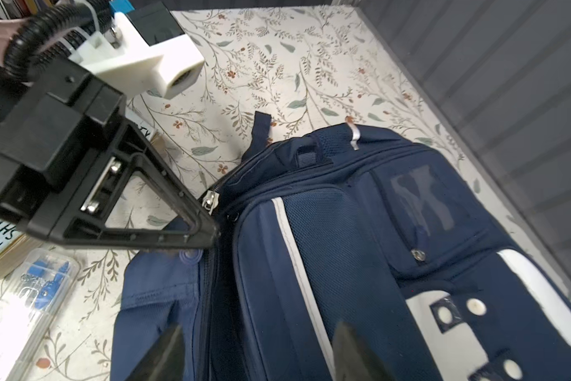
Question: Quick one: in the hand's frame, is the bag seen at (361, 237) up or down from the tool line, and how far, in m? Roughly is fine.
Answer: It's 0.09 meters down in the gripper's frame.

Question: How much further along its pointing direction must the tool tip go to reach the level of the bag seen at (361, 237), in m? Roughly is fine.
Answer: About 0.16 meters, forward only.

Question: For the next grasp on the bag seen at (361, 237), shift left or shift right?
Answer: Right for the bag seen at (361, 237).

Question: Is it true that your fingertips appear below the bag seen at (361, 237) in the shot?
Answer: Yes.

